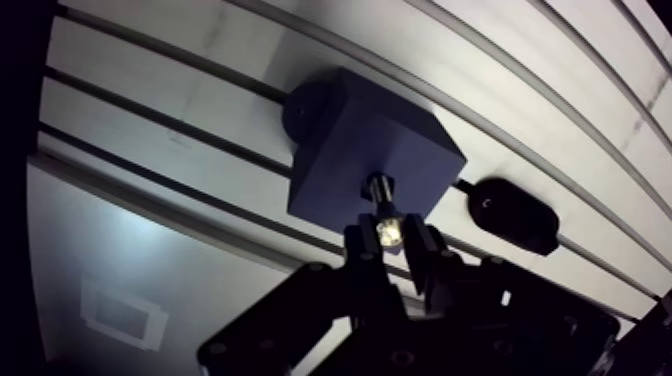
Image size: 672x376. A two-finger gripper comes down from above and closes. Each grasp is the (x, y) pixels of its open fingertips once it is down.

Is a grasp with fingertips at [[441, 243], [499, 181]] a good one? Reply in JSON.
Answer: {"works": false, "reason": "slips"}

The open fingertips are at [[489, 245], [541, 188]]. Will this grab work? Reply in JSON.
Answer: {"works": true}

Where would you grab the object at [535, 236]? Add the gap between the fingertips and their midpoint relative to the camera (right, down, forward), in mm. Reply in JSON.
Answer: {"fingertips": [[490, 248], [546, 188]], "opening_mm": 73, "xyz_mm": [168, 23, 296]}

